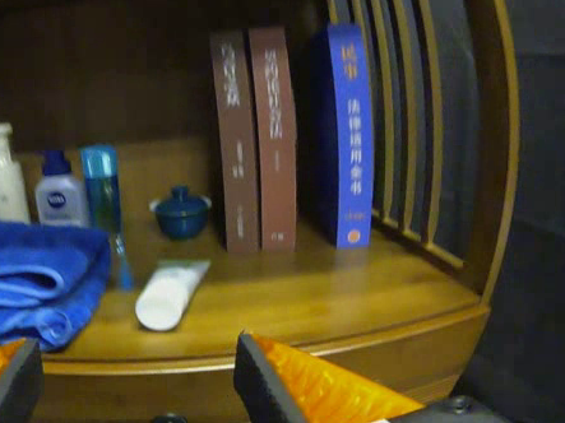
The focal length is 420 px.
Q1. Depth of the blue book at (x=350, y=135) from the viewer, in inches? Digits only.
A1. 16.9

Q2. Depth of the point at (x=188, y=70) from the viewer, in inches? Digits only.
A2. 21.0

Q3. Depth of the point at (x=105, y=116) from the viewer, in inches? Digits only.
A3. 20.5

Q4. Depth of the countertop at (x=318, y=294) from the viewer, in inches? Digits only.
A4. 14.3

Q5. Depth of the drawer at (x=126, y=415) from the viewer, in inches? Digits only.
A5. 10.2

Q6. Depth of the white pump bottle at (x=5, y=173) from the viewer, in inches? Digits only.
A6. 15.5

